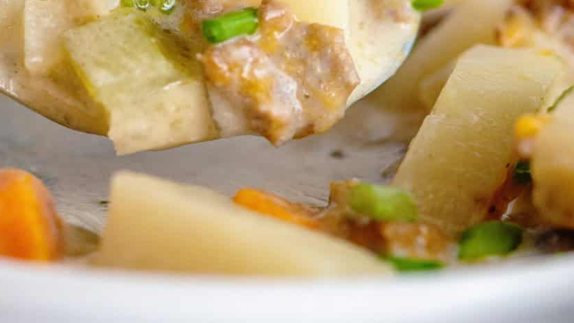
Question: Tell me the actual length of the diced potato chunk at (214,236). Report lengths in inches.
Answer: 1.1in

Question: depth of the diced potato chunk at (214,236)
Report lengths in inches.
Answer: 8.4in

